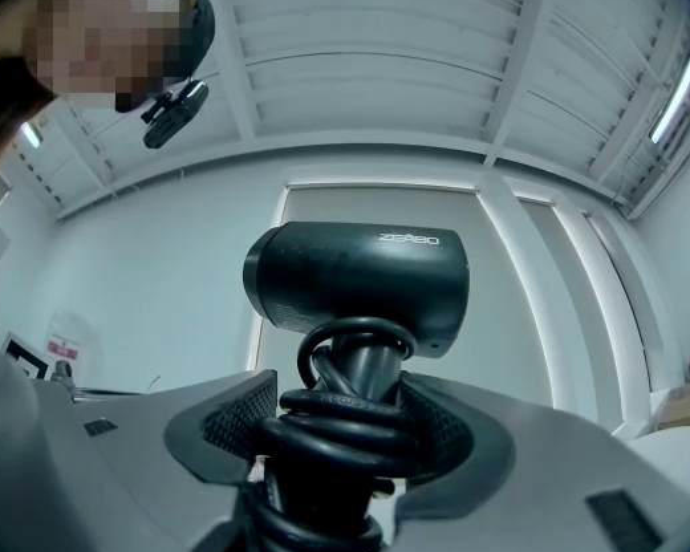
From where this photo was taken, how far away is the surface at (216, 277)? [centimeters] Just the number.
Answer:
98.2
Distance of the surface at (469, 382) from the lens? [centimeters] Just the number.
Answer:
83.8
For this image, determine the depth of the surface at (258, 329). [centimeters] Just the number.
Answer:
94.3
Depth to the surface at (281, 195), please. [centimeters] Just the number.
Answer:
136.1
What's the distance to the surface at (231, 268) from the camera position? [centimeters] Just the number.
Answer:
101.3
